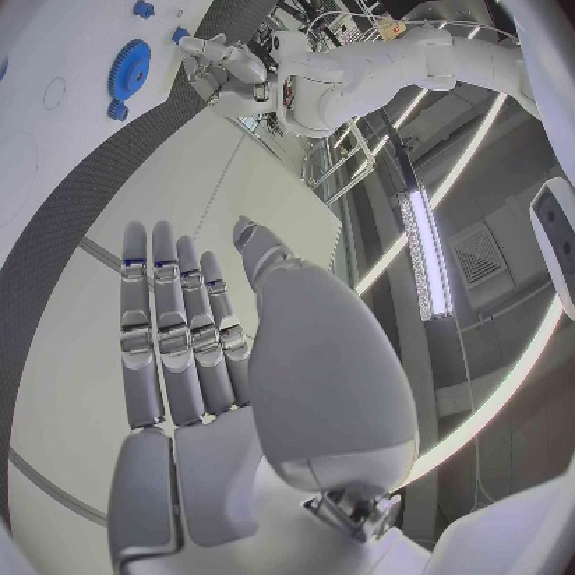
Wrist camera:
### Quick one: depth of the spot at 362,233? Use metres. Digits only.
2.97

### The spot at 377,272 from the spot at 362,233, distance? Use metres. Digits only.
1.37

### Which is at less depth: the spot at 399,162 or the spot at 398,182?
spot at 399,162

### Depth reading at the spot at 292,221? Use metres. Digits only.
1.35

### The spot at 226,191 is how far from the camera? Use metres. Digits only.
1.12

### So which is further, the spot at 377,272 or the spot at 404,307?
spot at 404,307

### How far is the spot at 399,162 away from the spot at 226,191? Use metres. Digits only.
0.97

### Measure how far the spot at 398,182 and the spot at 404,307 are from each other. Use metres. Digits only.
1.54

